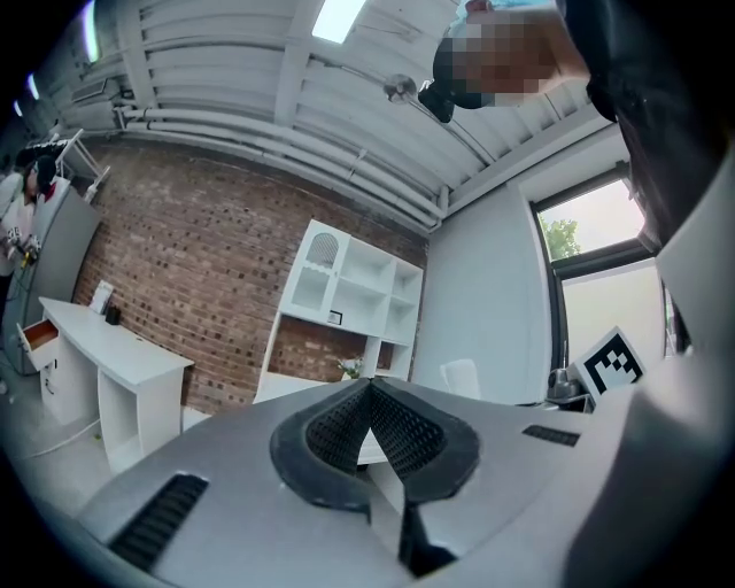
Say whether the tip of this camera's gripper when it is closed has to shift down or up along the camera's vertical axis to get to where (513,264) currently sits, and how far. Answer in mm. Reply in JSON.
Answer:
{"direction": "up", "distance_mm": 252}

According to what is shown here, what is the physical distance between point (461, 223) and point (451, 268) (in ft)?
1.683

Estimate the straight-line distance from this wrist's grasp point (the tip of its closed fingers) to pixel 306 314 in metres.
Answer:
0.964

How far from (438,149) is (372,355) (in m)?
1.893

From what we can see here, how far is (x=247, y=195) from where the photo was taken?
1.211 metres

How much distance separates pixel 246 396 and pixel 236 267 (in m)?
0.961

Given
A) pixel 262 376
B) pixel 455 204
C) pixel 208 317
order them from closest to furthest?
pixel 262 376, pixel 208 317, pixel 455 204

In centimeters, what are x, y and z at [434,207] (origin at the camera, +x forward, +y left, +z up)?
(150.1, -63.1, 81.0)

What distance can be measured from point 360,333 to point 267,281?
31.41 inches

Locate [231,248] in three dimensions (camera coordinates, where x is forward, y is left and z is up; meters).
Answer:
(1.110, 1.054, 0.333)

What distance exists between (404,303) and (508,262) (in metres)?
0.876

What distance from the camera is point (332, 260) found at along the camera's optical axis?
1.169 m

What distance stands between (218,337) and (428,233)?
235.9cm

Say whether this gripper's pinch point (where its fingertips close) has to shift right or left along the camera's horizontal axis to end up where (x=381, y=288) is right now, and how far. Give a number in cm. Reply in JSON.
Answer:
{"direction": "right", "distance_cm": 10.0}

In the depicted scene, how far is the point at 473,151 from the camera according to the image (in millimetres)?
1188

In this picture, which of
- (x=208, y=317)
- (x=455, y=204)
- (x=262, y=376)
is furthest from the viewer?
(x=455, y=204)

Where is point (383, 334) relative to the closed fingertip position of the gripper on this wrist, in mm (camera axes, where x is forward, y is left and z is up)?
(1095, -95, -252)

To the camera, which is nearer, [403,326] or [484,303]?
[484,303]

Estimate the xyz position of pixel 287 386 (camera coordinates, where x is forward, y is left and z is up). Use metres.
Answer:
(1.054, 0.562, -0.659)

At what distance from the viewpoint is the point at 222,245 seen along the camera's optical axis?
107.9 cm

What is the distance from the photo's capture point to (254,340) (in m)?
1.093

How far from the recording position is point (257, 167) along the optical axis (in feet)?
4.193

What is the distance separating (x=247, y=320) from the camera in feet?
3.591

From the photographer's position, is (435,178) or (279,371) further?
(435,178)

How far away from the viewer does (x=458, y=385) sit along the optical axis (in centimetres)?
16.7

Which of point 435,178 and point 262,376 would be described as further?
point 435,178

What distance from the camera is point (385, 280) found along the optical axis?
1398mm
